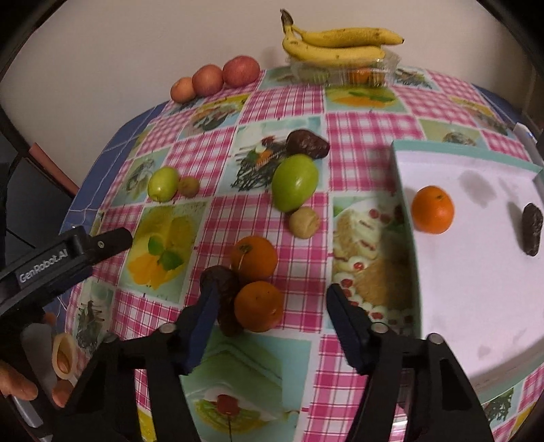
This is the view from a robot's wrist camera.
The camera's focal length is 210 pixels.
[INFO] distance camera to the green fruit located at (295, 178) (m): 0.161
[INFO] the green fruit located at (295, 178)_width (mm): 48
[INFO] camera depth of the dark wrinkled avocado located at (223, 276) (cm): 14.5
